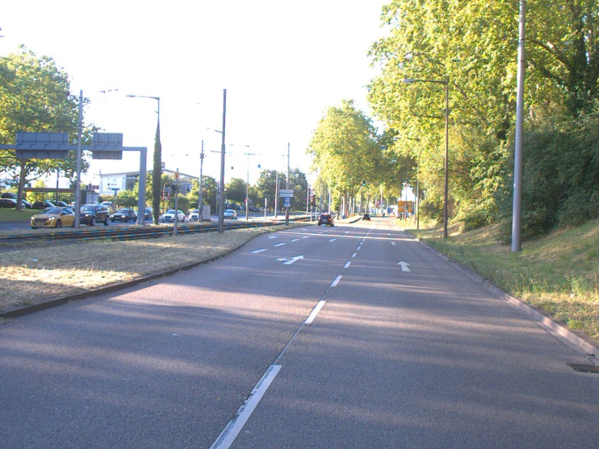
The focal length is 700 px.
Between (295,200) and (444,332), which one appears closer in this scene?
(444,332)

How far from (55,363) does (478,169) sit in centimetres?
4395

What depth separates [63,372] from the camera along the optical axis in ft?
20.9

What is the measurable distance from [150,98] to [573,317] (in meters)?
50.0

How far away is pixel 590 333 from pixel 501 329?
1.21m

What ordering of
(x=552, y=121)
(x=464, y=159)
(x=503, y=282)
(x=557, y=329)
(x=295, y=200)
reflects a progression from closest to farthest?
(x=557, y=329) < (x=503, y=282) < (x=552, y=121) < (x=464, y=159) < (x=295, y=200)

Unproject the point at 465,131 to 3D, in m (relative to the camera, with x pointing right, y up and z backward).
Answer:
(11.65, 6.24, -49.29)

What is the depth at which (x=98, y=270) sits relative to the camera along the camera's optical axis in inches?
603

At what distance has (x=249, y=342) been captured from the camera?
847cm

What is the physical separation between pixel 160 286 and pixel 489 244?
896 inches

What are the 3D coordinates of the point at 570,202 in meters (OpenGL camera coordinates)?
(10.84, 0.84, -28.26)

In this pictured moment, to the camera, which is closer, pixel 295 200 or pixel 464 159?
pixel 464 159

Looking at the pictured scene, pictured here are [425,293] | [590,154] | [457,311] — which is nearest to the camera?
[457,311]

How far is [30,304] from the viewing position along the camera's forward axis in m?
9.87

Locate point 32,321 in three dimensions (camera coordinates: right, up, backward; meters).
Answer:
(-3.47, -1.20, -9.05)

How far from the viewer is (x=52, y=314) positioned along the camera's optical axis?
32.2ft

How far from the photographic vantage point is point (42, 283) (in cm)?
1194

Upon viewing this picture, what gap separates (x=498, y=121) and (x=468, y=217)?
21.9ft

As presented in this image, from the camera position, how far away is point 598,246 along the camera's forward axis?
19.7 m

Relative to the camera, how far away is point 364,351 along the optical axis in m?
8.19

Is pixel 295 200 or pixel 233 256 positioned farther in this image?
pixel 295 200

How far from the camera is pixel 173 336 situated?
8.63 m

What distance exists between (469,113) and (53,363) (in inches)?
1979
